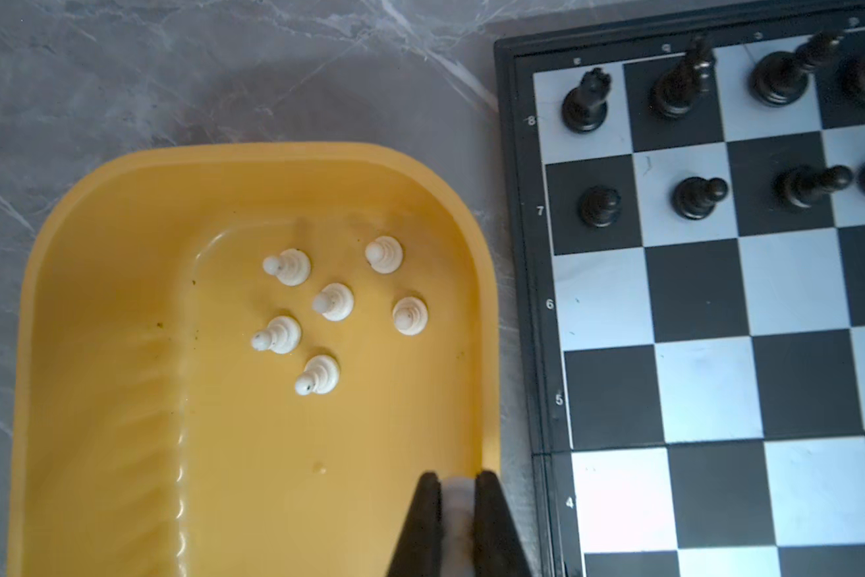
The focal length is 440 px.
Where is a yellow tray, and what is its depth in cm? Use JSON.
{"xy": [208, 504], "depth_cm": 20.5}
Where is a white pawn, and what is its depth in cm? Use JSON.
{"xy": [287, 267], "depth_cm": 19.6}
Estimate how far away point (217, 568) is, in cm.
20.3
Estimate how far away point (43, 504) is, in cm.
15.3
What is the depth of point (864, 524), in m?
0.162
